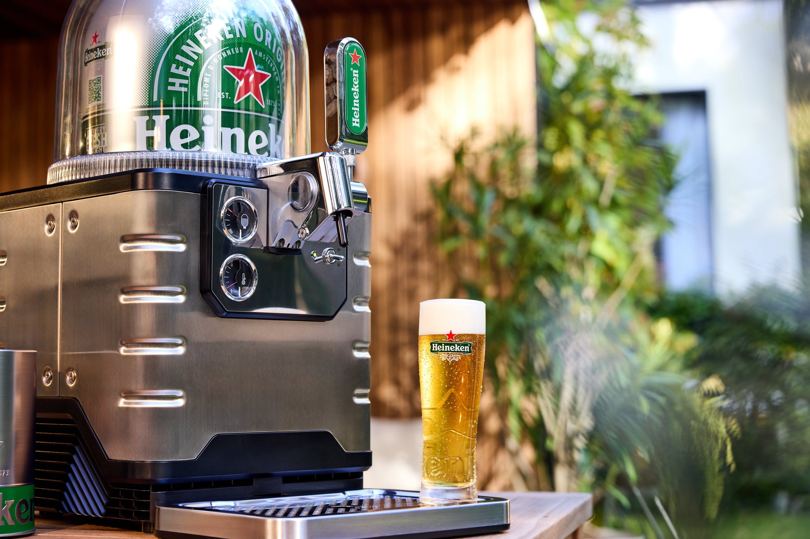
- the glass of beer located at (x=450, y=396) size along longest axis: 17.6 cm.
